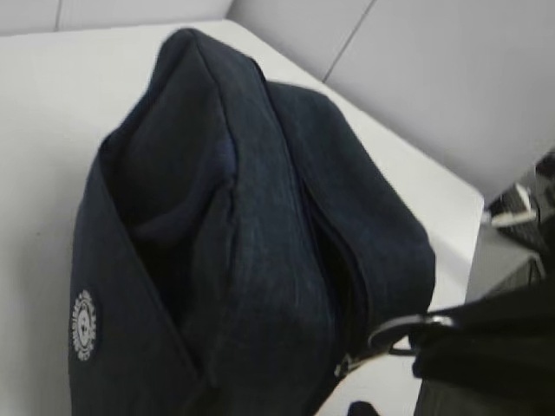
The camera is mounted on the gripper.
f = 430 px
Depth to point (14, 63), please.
47.1 centimeters
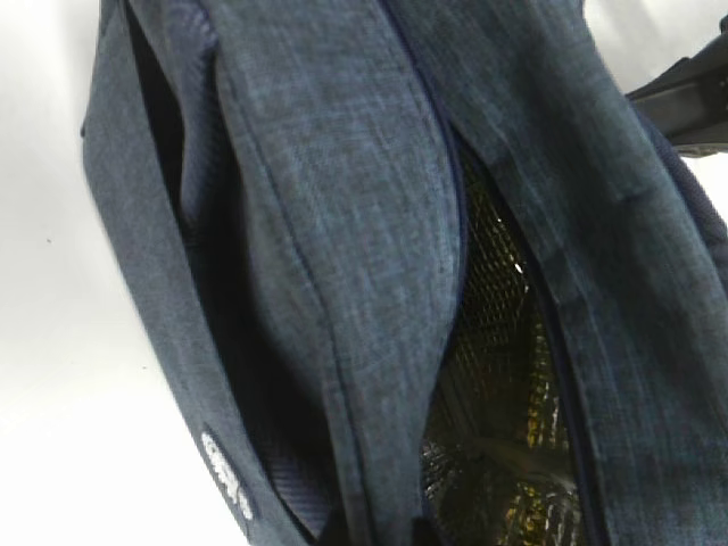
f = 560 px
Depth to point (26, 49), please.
28.3 centimeters
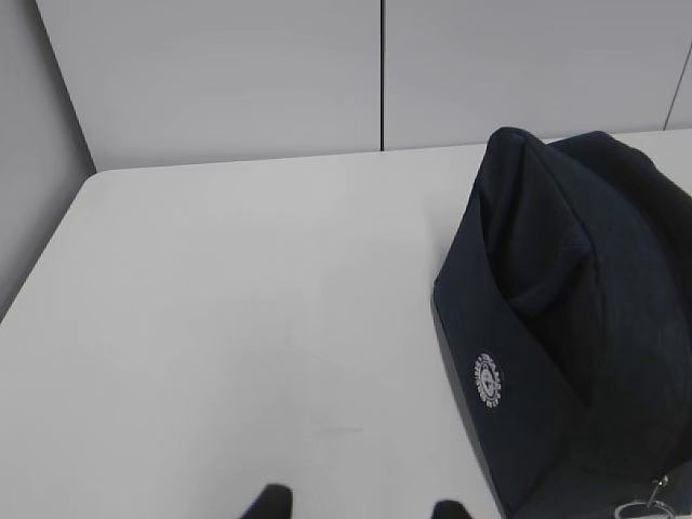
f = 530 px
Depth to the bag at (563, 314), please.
31.2 centimeters
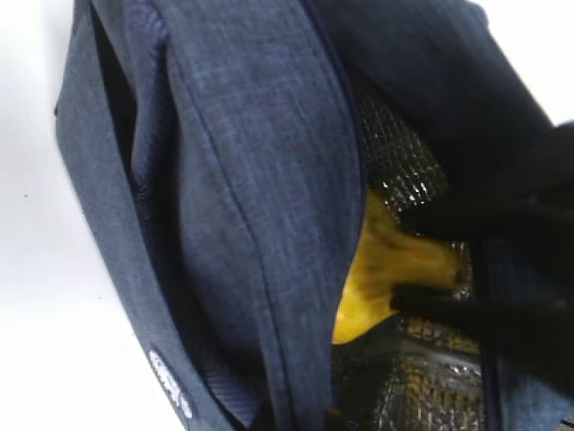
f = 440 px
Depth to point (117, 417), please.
28.1 centimeters
